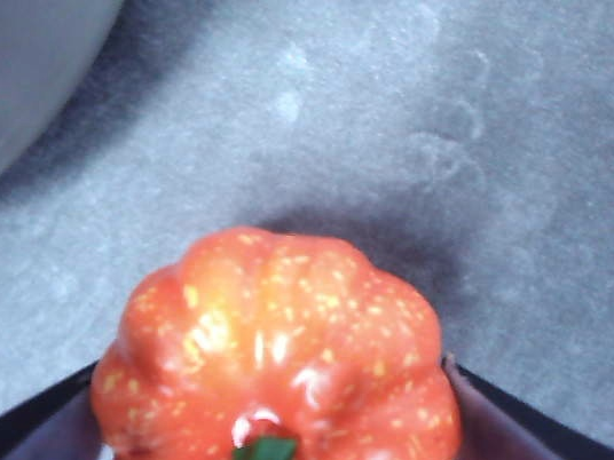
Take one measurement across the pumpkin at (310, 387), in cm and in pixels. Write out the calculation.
True size ≈ 7.5 cm
Edges: (91, 387), (450, 387)
Apparent size = 450 - 91 = 359 px
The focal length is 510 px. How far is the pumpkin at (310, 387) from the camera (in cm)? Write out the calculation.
Distance = focal length * true size / apparent size = 510 * 7.5 / 359 = 10.7 cm
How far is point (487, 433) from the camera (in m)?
0.11
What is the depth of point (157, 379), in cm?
10.1
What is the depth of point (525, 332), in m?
0.15
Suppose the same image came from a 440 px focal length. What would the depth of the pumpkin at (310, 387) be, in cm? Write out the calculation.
Distance = focal length * true size / apparent size = 440 * 7.5 / 359 = 9.2 cm
